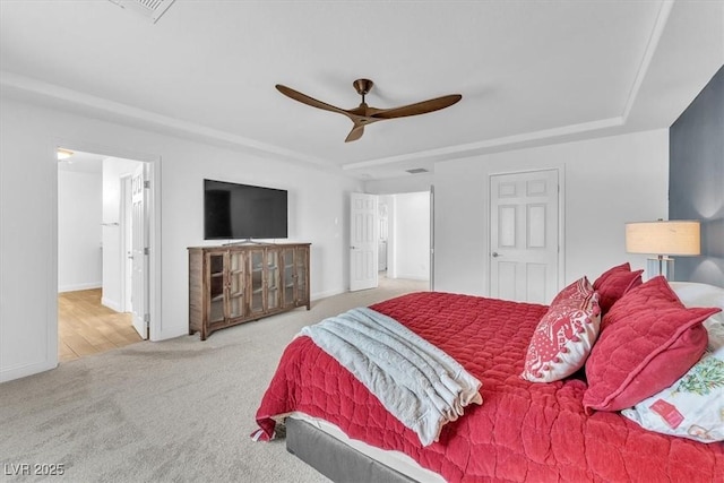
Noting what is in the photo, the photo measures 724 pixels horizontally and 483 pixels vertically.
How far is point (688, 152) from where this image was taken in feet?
9.07

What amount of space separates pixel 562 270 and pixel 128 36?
465 centimetres

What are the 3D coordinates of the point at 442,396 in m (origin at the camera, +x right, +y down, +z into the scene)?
(0.30, 0.57, 1.20)

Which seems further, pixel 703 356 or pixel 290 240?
pixel 290 240

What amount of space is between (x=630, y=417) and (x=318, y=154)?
4.49 metres

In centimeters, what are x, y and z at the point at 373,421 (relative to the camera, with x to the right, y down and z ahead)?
(5, 75, 137)

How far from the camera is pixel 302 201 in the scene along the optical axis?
5.39 meters

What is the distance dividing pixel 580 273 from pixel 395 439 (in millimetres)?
3622

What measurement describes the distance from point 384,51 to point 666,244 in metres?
2.29

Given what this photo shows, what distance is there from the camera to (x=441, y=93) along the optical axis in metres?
2.73

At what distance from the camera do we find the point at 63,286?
6117mm

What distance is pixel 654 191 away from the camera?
3.51 meters

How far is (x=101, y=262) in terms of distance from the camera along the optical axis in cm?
665

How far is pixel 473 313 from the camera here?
2324 millimetres

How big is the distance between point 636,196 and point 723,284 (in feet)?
6.03

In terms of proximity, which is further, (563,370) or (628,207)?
(628,207)

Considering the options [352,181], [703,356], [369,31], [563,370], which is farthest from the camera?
[352,181]

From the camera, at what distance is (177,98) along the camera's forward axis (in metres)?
2.86

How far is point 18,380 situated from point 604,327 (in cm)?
405

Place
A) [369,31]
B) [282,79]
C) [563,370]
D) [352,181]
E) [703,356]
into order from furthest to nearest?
1. [352,181]
2. [282,79]
3. [369,31]
4. [563,370]
5. [703,356]

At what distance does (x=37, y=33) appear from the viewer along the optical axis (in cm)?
192

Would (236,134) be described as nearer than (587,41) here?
No

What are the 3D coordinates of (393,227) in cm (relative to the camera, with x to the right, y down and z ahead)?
(81, -35, 852)
